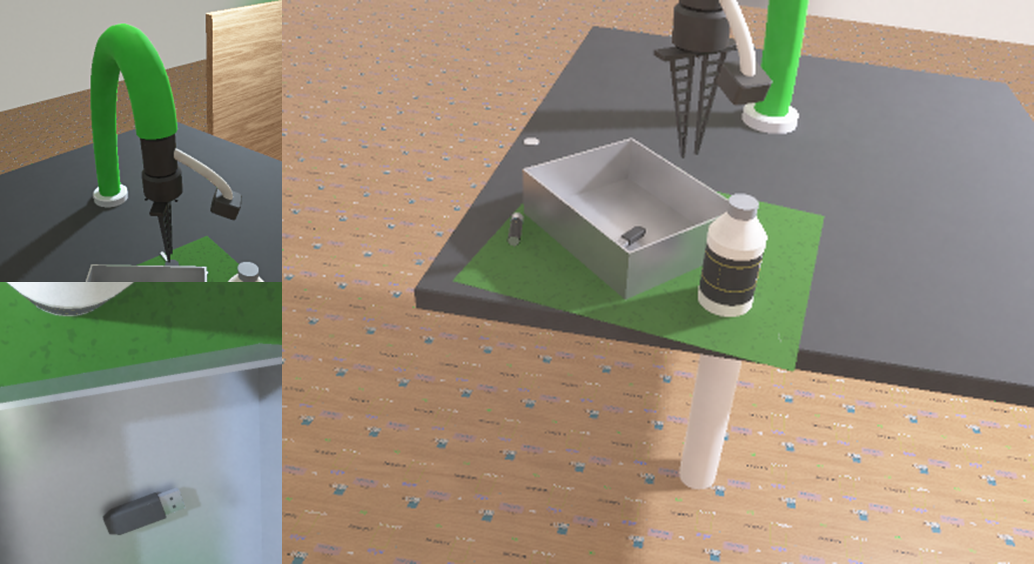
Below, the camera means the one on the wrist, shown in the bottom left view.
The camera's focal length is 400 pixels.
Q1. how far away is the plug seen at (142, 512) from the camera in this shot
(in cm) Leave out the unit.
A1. 22.9

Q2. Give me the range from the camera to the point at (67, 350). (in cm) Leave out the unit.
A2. 21.5

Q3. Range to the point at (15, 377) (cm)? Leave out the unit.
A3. 21.3

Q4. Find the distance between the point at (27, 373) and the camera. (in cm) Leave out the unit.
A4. 21.4

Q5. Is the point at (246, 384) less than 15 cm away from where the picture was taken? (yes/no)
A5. no

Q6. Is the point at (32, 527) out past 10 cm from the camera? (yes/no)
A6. yes

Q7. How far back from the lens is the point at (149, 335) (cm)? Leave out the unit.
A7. 22.2

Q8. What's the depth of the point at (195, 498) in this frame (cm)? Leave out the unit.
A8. 24.4

